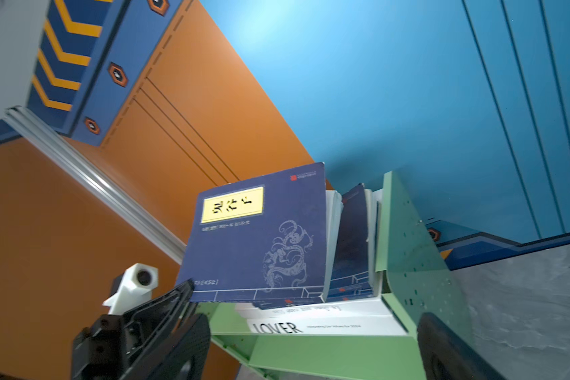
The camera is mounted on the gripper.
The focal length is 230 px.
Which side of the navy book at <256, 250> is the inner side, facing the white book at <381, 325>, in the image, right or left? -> Right.
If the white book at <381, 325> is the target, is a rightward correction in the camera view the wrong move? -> No.
